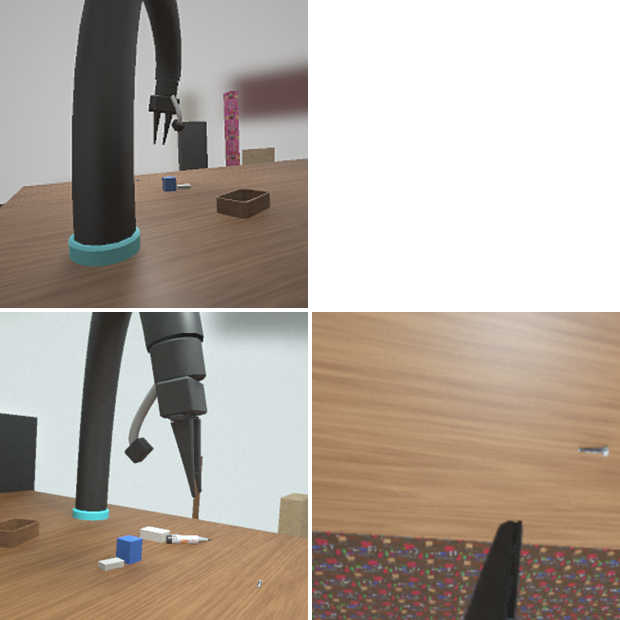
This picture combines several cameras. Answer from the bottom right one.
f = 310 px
Question: Can you tell how far the spot at pixel [594, 364] is from the camera?
Answer: It's roughly 17.4 cm from the lens.

Question: Depth to the bolt @ [594, 450], please.
Answer: Around 21.6 cm.

Question: Depth of the spot at pixel [582, 532] from the viewer?
Answer: It's roughly 30.5 cm from the lens.

Question: What's the range from the camera to the spot at pixel [603, 567]?
Answer: It's roughly 222.4 cm from the lens.

Question: How far is the spot at pixel [582, 532] to the bolt @ [594, 450]?
Answer: Just about 12.3 cm.

Question: Check which of the spot at pixel [511, 479] and the spot at pixel [422, 325] is farther from the camera.
Answer: the spot at pixel [511, 479]

Question: I need to know if the spot at pixel [571, 391] is closer than 40 cm to the camera. Yes or no?
Answer: yes

